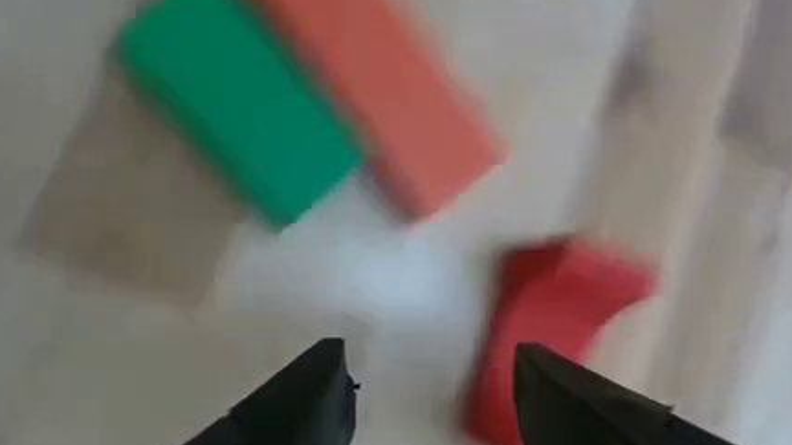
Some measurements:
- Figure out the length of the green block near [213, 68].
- 6.0 cm
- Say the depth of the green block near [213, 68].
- 14.3 cm
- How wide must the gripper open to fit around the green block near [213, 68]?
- 3.2 cm
